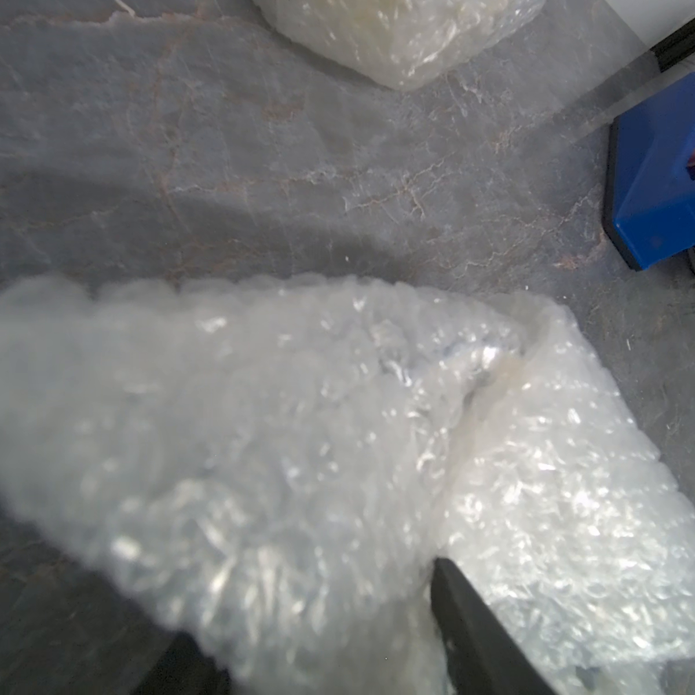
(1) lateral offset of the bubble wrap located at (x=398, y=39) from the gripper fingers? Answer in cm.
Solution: 1.9 cm to the right
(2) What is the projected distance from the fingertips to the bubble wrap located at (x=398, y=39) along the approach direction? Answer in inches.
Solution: approximately 3.4 in
